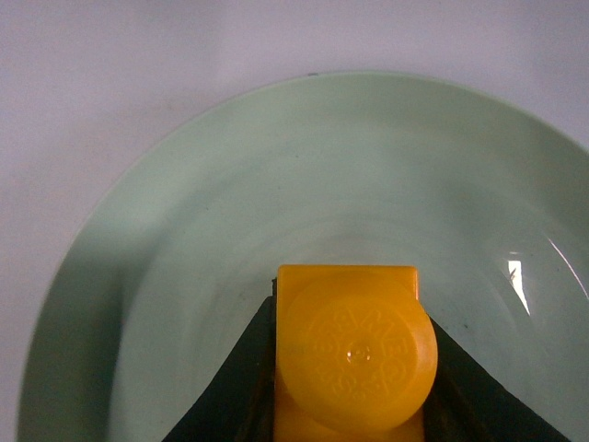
Relative to the camera, the yellow block at column 354, row 354 sits at a depth of 7 cm.
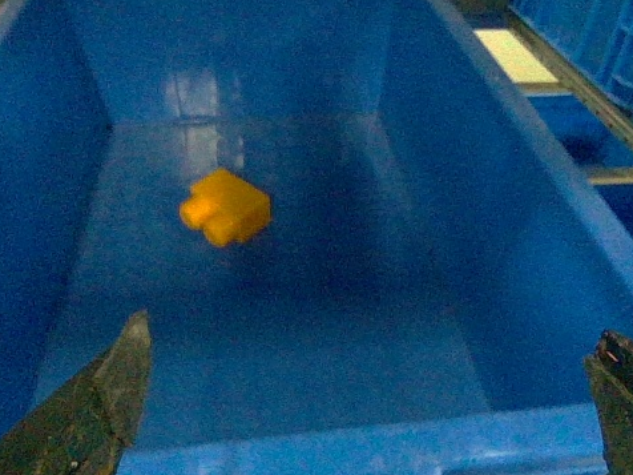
Relative to the camera, the large deep blue bin at column 281, row 471 sits at a depth of 16 cm.
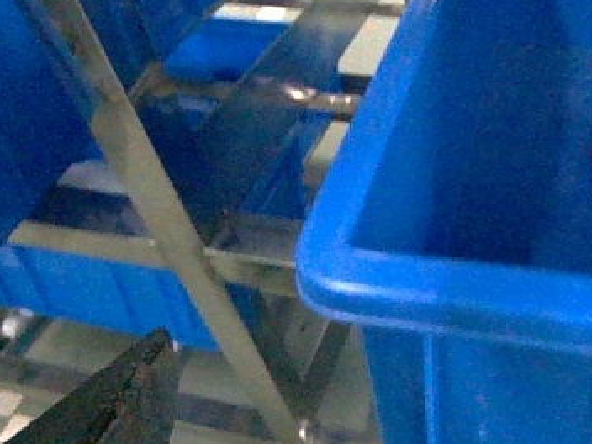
Relative to the camera, the spot at column 576, row 416 sits at a depth of 22 cm.
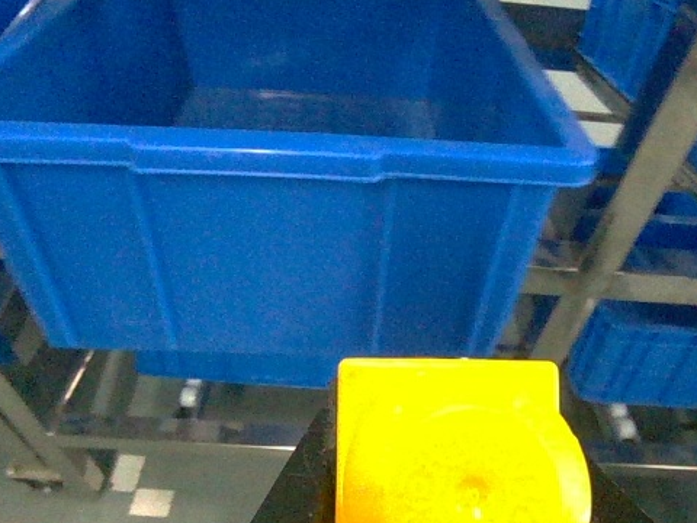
Relative to the camera, the spot at column 628, row 193 sits at a depth of 46 cm.
